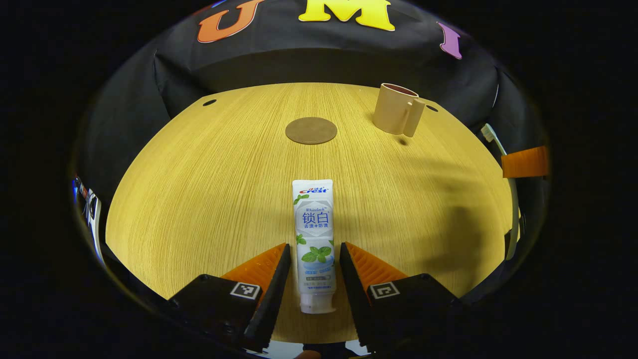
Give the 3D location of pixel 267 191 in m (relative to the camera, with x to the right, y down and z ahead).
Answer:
(-0.060, 0.010, 0.181)

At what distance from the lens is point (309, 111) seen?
30.8 centimetres

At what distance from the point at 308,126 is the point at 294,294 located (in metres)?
0.276

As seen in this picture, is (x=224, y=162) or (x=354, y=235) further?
(x=224, y=162)

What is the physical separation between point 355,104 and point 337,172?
0.262 m

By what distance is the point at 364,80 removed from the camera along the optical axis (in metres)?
0.475

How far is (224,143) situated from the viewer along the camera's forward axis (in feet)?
0.780

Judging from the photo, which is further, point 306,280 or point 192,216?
point 192,216

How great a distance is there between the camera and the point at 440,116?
0.392 metres

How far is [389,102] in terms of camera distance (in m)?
0.222

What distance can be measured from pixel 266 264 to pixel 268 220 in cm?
6.5

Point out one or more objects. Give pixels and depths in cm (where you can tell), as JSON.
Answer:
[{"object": "cup", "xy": [394, 115], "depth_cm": 23.7}, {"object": "coaster", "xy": [311, 131], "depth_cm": 25.5}, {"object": "toothbrush", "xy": [493, 136]}, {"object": "toothpaste", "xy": [314, 239], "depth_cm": 13.2}]

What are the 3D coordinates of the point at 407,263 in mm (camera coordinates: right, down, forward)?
(94, 95, 129)

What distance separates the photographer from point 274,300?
0.225 ft

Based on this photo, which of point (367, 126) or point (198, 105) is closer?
point (367, 126)

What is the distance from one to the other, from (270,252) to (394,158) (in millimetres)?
219

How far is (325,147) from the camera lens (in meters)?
0.233

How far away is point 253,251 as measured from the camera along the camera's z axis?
137 millimetres
